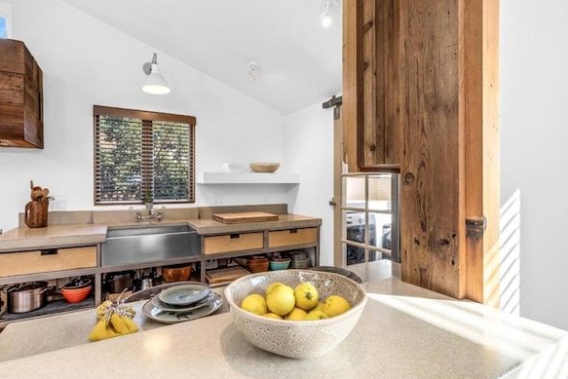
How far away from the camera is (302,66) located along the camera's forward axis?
2748mm

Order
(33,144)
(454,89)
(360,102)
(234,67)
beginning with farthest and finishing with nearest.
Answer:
(234,67), (33,144), (360,102), (454,89)

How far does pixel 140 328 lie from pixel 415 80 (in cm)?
119

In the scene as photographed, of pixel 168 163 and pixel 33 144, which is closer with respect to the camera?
pixel 33 144

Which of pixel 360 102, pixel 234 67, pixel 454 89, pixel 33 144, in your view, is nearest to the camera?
pixel 454 89

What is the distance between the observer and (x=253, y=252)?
3.02m

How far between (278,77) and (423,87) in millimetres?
2244

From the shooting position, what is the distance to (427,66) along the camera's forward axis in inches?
39.7

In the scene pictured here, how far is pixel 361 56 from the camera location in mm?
1173

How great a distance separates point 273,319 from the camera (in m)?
0.57

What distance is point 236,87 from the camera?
3555 millimetres

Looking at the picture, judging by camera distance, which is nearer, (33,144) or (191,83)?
(33,144)

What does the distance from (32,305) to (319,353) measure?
2.58 m

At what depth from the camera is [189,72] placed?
3359 mm

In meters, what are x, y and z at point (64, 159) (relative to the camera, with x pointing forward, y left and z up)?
(2.81, 2.02, 0.28)

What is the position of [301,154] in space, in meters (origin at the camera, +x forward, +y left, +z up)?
(3.61, -0.20, 0.41)

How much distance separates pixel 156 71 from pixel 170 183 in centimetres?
119

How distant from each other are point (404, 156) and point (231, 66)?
252cm

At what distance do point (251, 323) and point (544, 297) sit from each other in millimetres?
1564

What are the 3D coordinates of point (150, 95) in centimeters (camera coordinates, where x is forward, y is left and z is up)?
(316, 137, 95)

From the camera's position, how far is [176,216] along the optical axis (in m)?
3.25

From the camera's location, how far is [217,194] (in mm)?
3519

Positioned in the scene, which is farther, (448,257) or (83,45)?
(83,45)
